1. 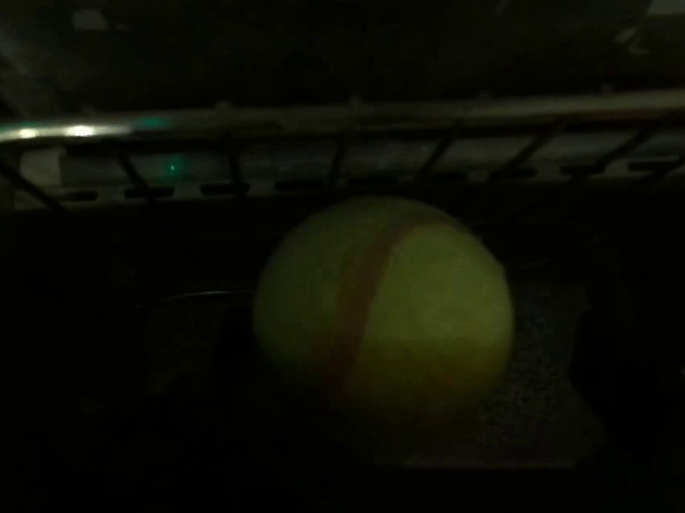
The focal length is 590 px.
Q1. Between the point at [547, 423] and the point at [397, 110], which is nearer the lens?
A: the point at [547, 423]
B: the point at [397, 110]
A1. B

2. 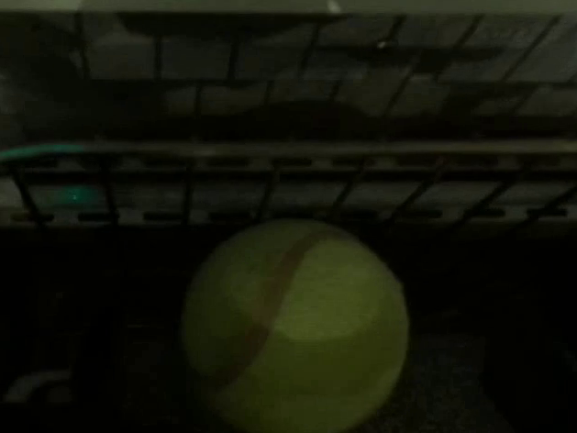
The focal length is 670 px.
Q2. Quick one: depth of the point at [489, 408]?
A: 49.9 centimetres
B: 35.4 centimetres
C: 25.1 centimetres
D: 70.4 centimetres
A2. B

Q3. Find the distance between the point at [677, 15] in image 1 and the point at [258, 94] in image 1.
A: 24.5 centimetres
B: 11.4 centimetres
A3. B

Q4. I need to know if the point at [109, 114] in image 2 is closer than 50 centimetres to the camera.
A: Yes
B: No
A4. A

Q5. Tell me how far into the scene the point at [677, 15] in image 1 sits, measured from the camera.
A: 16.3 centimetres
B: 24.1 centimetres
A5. A

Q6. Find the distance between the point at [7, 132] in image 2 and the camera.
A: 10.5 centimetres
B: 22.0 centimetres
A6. B

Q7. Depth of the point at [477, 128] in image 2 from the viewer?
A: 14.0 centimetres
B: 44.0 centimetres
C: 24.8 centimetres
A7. C

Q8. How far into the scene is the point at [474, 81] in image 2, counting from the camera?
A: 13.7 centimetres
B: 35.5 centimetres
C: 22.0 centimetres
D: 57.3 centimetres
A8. C

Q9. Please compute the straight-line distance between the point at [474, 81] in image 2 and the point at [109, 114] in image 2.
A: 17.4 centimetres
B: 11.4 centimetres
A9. B

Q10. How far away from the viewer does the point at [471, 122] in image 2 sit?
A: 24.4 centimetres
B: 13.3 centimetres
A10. A

